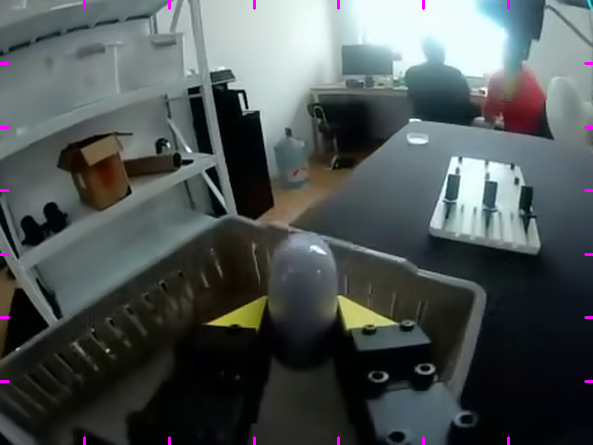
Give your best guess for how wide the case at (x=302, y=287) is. 25 mm
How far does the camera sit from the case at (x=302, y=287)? About 91 mm.
